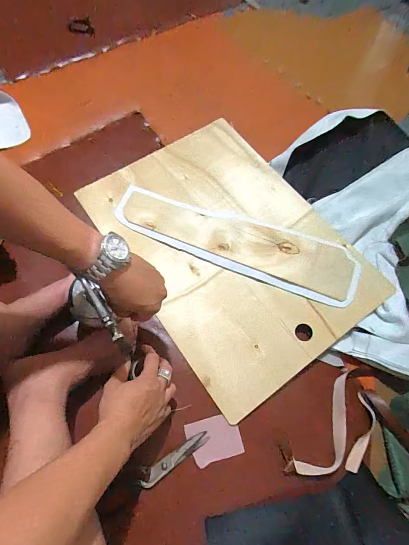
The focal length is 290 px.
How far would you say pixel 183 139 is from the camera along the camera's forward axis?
2.363 feet

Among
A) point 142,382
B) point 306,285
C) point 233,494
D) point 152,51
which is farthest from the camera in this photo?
point 152,51

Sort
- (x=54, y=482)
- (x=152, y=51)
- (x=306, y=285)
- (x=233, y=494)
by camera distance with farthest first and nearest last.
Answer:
(x=152, y=51) > (x=306, y=285) > (x=233, y=494) > (x=54, y=482)

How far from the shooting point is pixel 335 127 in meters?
0.699

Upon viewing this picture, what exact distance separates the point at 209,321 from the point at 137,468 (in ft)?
0.903

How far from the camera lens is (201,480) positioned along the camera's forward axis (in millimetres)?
486

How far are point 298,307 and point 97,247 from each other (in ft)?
1.318

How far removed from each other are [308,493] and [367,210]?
56.6 centimetres

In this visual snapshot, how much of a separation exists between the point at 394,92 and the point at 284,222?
708mm

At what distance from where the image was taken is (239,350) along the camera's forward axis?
0.562 metres

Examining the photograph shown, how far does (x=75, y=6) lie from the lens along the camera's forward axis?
69.7 centimetres

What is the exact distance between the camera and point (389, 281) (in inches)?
23.32

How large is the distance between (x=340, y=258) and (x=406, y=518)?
0.449 metres

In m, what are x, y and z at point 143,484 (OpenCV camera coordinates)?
(-0.099, 0.344, 0.471)

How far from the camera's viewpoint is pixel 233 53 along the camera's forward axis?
2.733 ft

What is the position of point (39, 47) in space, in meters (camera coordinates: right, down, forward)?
(-0.506, -0.690, 0.892)

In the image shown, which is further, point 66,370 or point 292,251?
point 292,251

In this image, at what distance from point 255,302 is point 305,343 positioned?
0.120 m

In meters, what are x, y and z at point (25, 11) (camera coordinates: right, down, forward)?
(-0.511, -0.744, 0.829)

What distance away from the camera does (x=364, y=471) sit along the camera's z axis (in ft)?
1.629

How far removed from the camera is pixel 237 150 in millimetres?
705

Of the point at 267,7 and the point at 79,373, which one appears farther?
the point at 267,7

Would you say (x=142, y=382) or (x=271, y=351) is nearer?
(x=142, y=382)
